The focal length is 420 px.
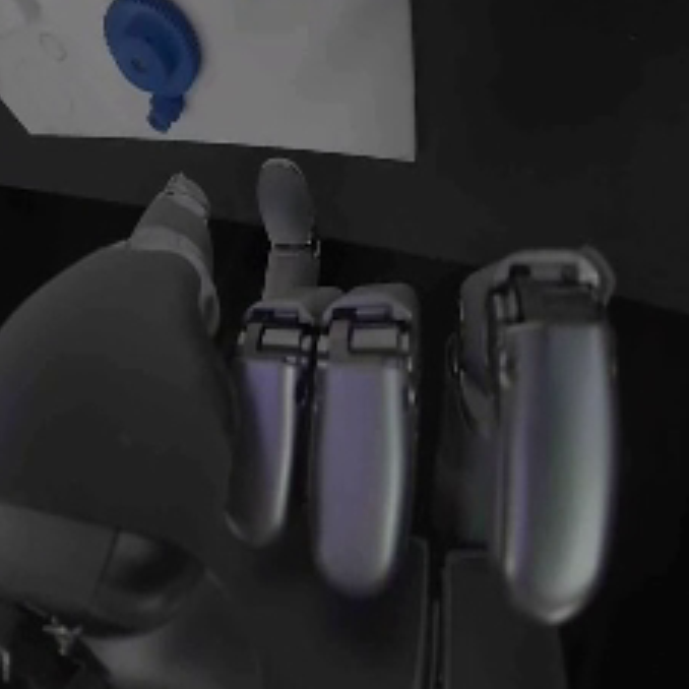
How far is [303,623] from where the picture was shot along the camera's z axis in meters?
0.073

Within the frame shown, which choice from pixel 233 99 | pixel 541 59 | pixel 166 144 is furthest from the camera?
pixel 166 144

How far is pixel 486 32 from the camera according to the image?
16.5 centimetres

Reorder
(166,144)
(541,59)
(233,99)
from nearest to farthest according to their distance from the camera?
(541,59)
(233,99)
(166,144)

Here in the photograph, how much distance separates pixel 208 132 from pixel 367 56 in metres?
0.124

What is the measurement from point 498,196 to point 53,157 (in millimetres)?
419

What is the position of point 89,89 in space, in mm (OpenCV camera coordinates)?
(-181, -149, 234)

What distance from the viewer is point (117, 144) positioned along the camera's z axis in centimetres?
29.1

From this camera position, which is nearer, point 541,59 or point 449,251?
point 541,59

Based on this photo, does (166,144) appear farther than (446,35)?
Yes

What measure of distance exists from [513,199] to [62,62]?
318 mm

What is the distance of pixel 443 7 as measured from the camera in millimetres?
161

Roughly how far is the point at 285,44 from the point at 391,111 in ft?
0.203

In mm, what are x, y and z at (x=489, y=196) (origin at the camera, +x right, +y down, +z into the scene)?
(93, -69, 249)

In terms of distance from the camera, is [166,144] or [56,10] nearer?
[56,10]

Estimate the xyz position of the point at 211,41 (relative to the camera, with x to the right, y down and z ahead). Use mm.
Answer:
(-64, -127, 182)

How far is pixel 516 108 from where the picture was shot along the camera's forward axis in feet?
0.633

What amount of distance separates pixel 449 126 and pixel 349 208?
3.74 inches

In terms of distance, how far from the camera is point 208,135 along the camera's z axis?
0.247m

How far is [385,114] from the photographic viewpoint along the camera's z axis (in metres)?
0.205

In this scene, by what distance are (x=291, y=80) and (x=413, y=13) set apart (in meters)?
0.070

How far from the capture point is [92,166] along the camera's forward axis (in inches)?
12.90

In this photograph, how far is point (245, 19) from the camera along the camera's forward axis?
0.555 feet
